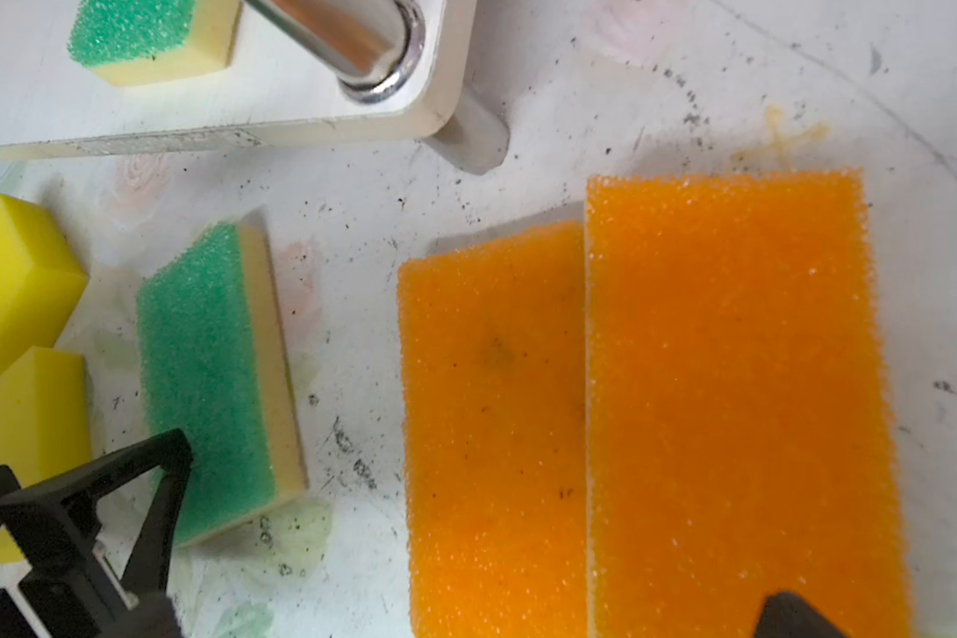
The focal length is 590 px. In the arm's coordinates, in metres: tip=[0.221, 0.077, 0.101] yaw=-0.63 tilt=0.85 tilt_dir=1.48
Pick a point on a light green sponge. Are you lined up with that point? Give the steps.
Light green sponge: pixel (212, 348)
Where the gripper would land if lowered vertically: (582, 561)
Error right in the picture ~ -0.164 m
Error up in the picture ~ 0.062 m
Picture right, in the arm's axes = (cos(yaw), sin(yaw)) = (cos(-0.63), sin(-0.63)) = (0.808, -0.589)
Picture up, in the arm's axes = (-sin(yaw), cos(yaw)) = (0.589, 0.808)
Move = error right * picture right + error up * picture up = -0.164 * (0.808, -0.589) + 0.062 * (0.589, 0.808) = (-0.096, 0.147) m
New position = tip + move = (0.221, 0.077) + (-0.096, 0.147) = (0.125, 0.224) m
Length of the move = sqrt((-0.096)**2 + 0.147**2) = 0.176 m
Lined up (within 0.02 m)? 0.176 >= 0.02, so no
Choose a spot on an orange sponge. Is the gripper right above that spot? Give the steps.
Orange sponge: pixel (744, 494)
Where the gripper would land if lowered vertically: (582, 561)
Error right in the picture ~ 0.037 m
Error up in the picture ~ 0.016 m
Picture right, in the arm's axes = (cos(yaw), sin(yaw)) = (cos(-0.63), sin(-0.63)) = (0.808, -0.589)
Picture up, in the arm's axes = (-sin(yaw), cos(yaw)) = (0.589, 0.808)
Move = error right * picture right + error up * picture up = 0.037 * (0.808, -0.589) + 0.016 * (0.589, 0.808) = (0.039, -0.009) m
New position = tip + move = (0.221, 0.077) + (0.039, -0.009) = (0.260, 0.068) m
Length of the move = sqrt(0.039**2 + (-0.009)**2) = 0.040 m
Lined up (within 0.02 m)? 0.040 >= 0.02, so no
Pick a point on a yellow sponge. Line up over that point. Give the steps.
Yellow sponge: pixel (19, 278)
Where the gripper would land if lowered vertically: (582, 561)
Error right in the picture ~ -0.319 m
Error up in the picture ~ 0.109 m
Picture right, in the arm's axes = (cos(yaw), sin(yaw)) = (cos(-0.63), sin(-0.63)) = (0.808, -0.589)
Picture up, in the arm's axes = (-sin(yaw), cos(yaw)) = (0.589, 0.808)
Move = error right * picture right + error up * picture up = -0.319 * (0.808, -0.589) + 0.109 * (0.589, 0.808) = (-0.194, 0.276) m
New position = tip + move = (0.221, 0.077) + (-0.194, 0.276) = (0.027, 0.353) m
Length of the move = sqrt((-0.194)**2 + 0.276**2) = 0.337 m
Lined up before moving (within 0.02 m)? 0.337 >= 0.02, so no
